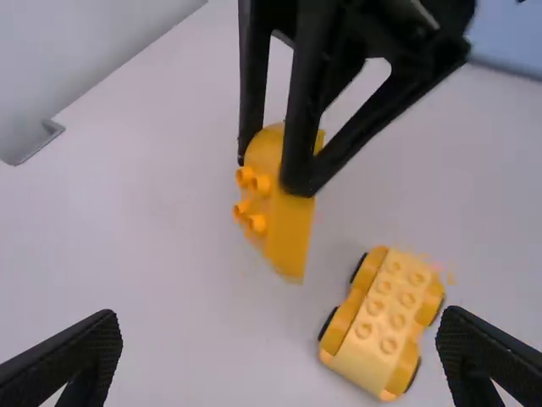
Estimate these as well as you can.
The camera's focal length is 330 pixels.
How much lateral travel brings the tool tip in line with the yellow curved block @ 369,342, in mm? right by 53 millimetres
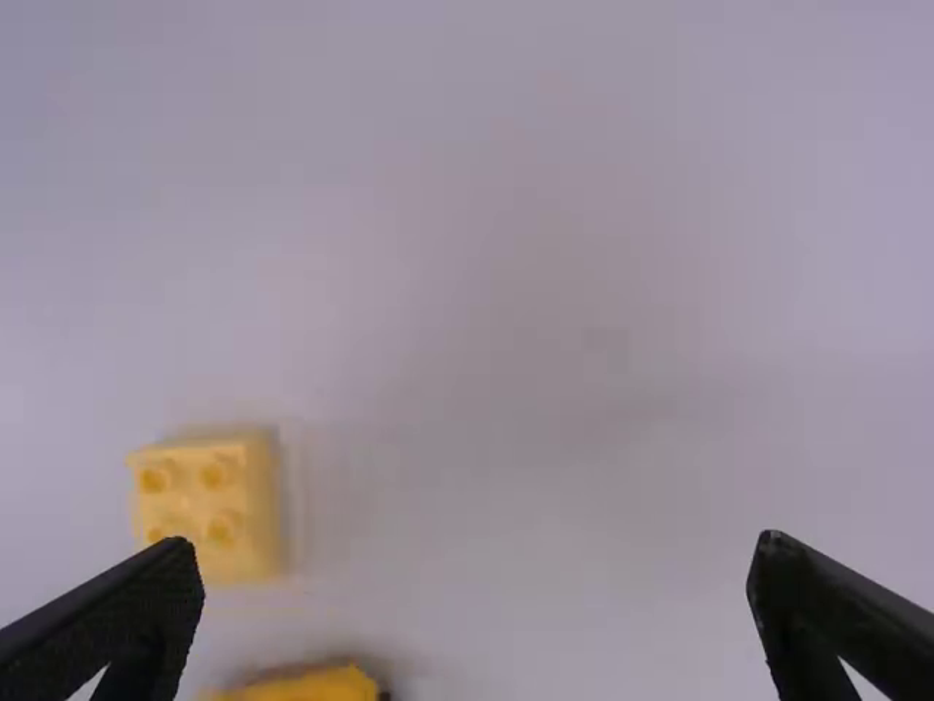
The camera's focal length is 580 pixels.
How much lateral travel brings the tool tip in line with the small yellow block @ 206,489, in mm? left by 73 millimetres
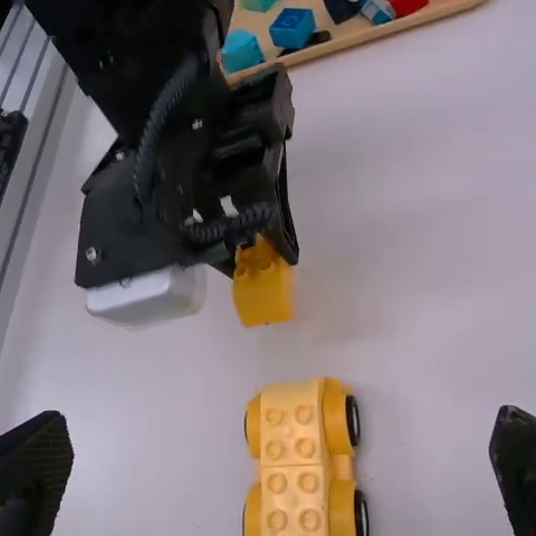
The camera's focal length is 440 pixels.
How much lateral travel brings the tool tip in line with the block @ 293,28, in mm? right by 13 millimetres
